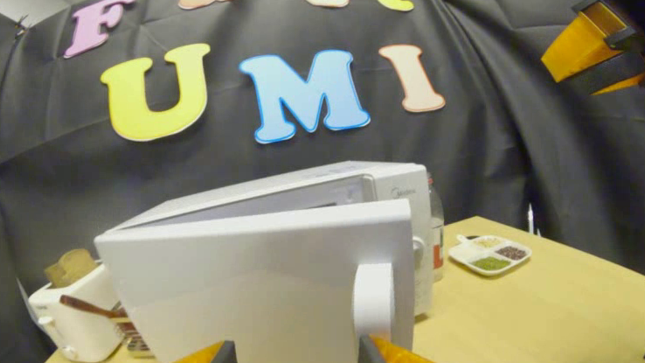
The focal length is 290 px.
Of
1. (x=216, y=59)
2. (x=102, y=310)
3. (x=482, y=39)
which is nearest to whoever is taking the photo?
(x=102, y=310)

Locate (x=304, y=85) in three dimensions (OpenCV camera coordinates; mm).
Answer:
(-49, -345, 834)

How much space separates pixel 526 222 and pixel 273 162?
1.080 metres

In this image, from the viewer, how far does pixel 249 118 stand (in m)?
0.788

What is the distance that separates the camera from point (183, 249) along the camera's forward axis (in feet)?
0.581

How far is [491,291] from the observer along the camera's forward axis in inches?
16.54

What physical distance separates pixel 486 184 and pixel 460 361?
85.0cm

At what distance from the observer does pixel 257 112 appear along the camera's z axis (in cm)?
79.5

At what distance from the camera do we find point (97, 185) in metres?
0.610

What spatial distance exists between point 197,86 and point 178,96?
0.214 ft

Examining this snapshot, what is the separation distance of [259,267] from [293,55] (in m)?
0.859

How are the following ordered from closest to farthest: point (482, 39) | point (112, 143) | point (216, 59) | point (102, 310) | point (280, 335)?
point (280, 335) → point (102, 310) → point (112, 143) → point (216, 59) → point (482, 39)

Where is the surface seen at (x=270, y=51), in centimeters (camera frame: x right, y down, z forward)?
(-15.4, -49.0, 81.6)

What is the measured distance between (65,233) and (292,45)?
0.985 meters

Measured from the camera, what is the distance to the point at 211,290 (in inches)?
7.07

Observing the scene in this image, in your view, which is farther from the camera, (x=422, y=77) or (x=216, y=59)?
(x=422, y=77)

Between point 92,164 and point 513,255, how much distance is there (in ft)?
3.717

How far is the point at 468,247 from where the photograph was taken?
2.015 ft

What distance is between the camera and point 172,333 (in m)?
0.202

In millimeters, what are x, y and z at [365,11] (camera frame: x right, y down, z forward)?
(194, -788, 932)

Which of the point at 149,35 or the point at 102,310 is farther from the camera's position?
the point at 149,35

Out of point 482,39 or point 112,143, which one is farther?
point 482,39

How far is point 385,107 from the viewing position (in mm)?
898
